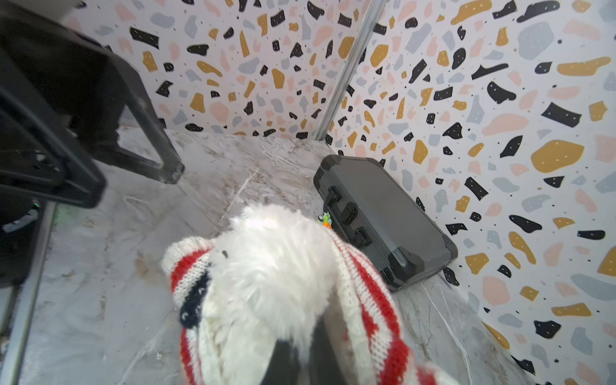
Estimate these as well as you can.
Query: Which lies at the greater depth: the surface at [529, 300] or the surface at [274, 341]?
a. the surface at [529, 300]
b. the surface at [274, 341]
Result: a
Query: distance camera the surface at [269, 222]
a. 4.9cm
b. 9.9cm
Result: b
Query: distance camera the surface at [264, 320]
a. 21.3cm
b. 7.8cm
c. 12.8cm
Result: b
Query: I want to know how far the surface at [274, 341] is from the surface at [95, 317].
a. 31.5cm
b. 68.1cm
Result: a
